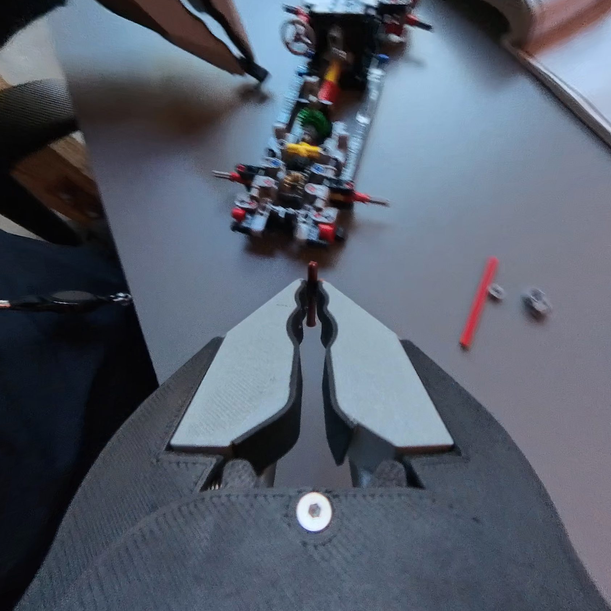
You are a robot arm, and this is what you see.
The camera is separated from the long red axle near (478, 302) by 18.4 centimeters.
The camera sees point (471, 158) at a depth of 21.4 centimeters.
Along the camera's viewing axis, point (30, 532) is 19.2 centimeters out.
